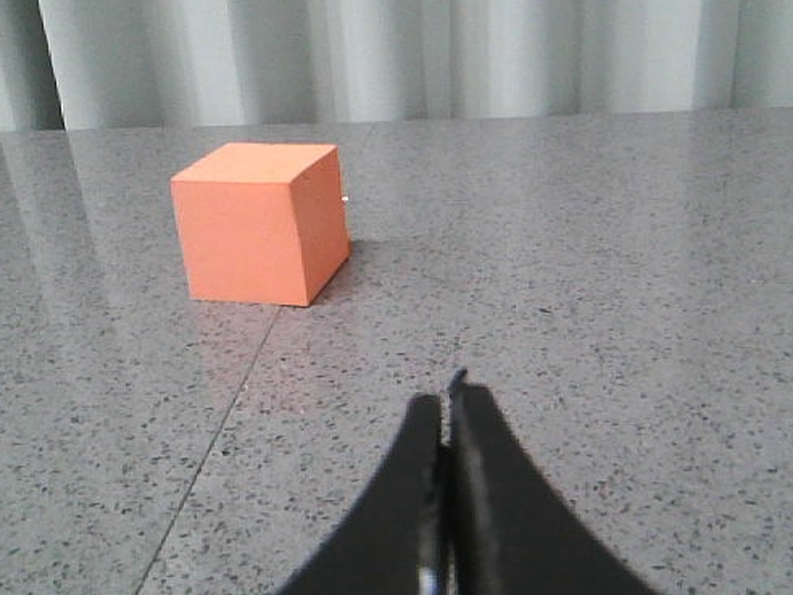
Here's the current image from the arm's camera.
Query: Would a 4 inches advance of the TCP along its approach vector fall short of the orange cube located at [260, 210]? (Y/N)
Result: Y
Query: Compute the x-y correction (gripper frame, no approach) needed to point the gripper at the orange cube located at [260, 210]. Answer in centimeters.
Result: left by 8.5 and down by 4.7
